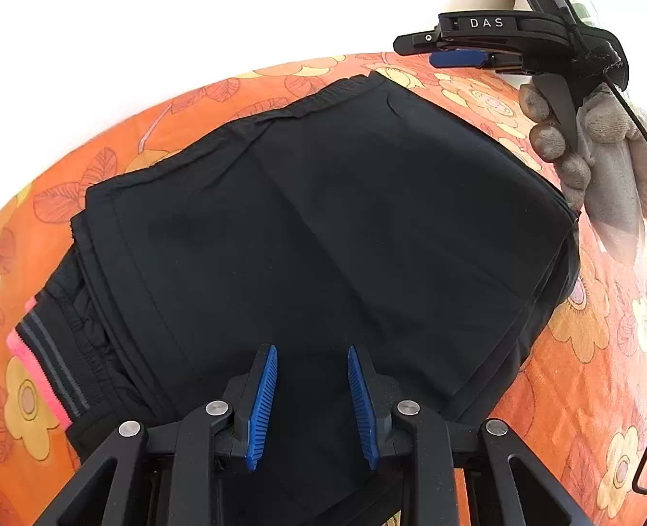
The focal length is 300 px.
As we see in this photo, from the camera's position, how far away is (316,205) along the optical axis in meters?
0.147

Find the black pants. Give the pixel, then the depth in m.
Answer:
(329, 255), 0.134 m

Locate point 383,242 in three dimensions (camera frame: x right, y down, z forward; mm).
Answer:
(29, -10, 142)

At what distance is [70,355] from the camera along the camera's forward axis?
0.103m

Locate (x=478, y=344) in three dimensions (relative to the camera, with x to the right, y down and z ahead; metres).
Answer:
(0.071, 0.036, 0.118)

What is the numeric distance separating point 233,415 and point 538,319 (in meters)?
0.159

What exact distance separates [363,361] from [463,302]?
63 mm

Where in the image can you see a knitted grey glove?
(603, 159)

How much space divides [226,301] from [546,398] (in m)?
0.170

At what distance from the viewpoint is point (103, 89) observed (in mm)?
186

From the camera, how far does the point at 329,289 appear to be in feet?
0.418

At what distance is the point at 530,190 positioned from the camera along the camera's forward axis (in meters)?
0.176

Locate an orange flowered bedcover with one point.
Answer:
(578,390)

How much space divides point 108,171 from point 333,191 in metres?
0.183

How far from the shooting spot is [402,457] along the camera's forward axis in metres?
0.060

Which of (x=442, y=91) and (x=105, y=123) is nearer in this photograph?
(x=105, y=123)

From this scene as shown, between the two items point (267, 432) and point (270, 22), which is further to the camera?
point (270, 22)

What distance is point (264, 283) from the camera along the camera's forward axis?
12.6 centimetres

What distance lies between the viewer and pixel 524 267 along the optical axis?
142 millimetres

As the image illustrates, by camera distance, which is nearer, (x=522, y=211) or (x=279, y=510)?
(x=279, y=510)
